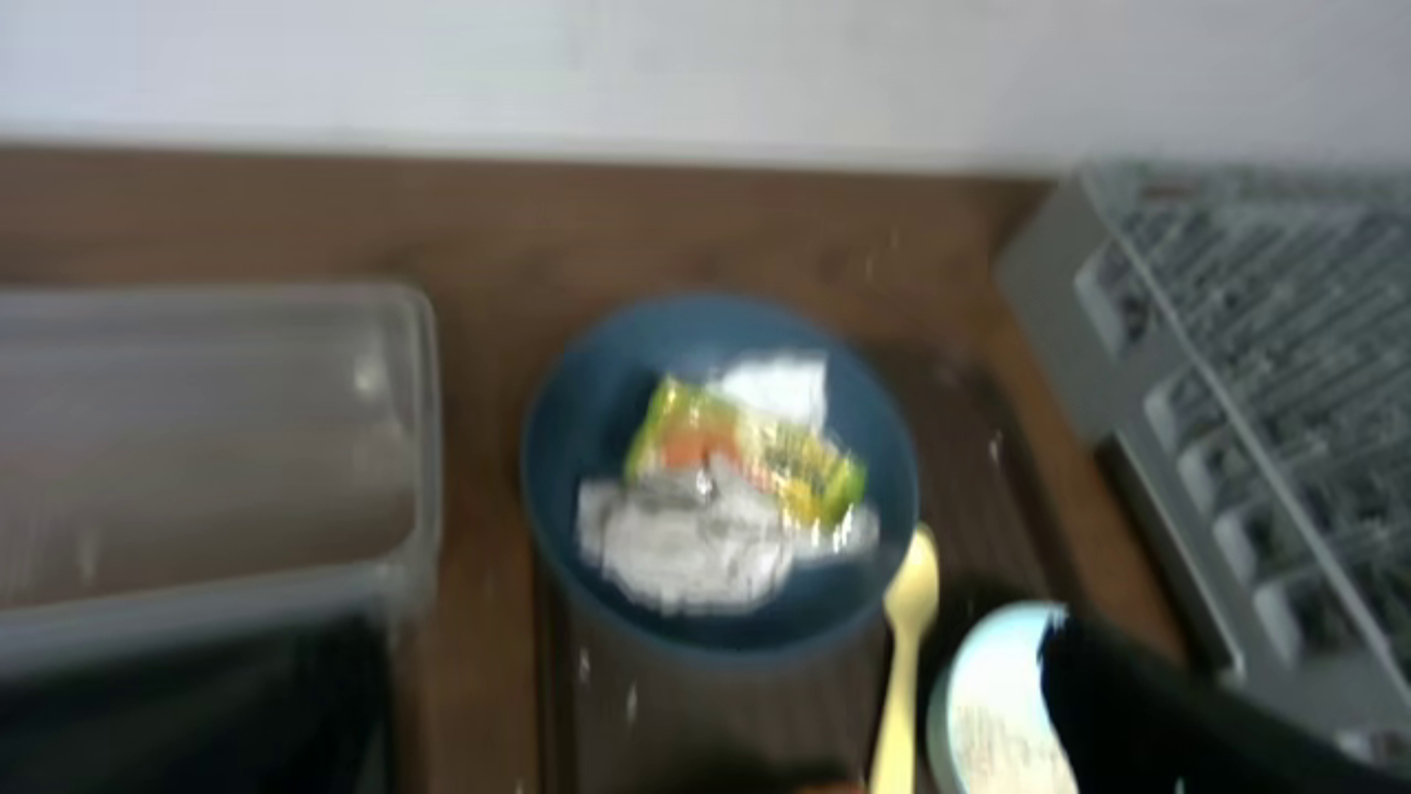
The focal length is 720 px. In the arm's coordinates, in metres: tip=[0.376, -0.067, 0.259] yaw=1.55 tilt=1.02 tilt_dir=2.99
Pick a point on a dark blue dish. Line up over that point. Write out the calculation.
Dark blue dish: pixel (673, 334)
Spot straight below the gripper: (578, 778)
Error right in the picture ≈ 0.028 m
Error up in the picture ≈ 0.222 m
Picture right, in the arm's axes = (cos(yaw), sin(yaw)) = (cos(1.55), sin(1.55)) = (0.021, 1.000)
Picture up, in the arm's axes = (-sin(yaw), cos(yaw)) = (-1.000, 0.021)
Move = error right × picture right + error up × picture up = 0.028 × (0.021, 1.000) + 0.222 × (-1.000, 0.021) = (-0.221, 0.033) m
New position = tip + move = (0.376, -0.067) + (-0.221, 0.033) = (0.155, -0.034) m
Distance to move = √((-0.221)² + 0.033²) = 0.223 m
Lined up to begin with (within 0.02 m)? 0.223 ≥ 0.02, so no
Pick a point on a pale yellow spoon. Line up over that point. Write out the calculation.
Pale yellow spoon: pixel (913, 592)
Spot straight below the gripper: (578, 778)
Error right in the picture ≈ 0.167 m
Error up in the picture ≈ 0.091 m
Picture right, in the arm's axes = (cos(yaw), sin(yaw)) = (cos(1.55), sin(1.55)) = (0.021, 1.000)
Picture up, in the arm's axes = (-sin(yaw), cos(yaw)) = (-1.000, 0.021)
Move = error right × picture right + error up × picture up = 0.167 × (0.021, 1.000) + 0.091 × (-1.000, 0.021) = (-0.087, 0.169) m
New position = tip + move = (0.376, -0.067) + (-0.087, 0.169) = (0.289, 0.102) m
Distance to move = √((-0.087)² + 0.169²) = 0.190 m
Lined up to begin with (within 0.02 m)? 0.190 ≥ 0.02, so no
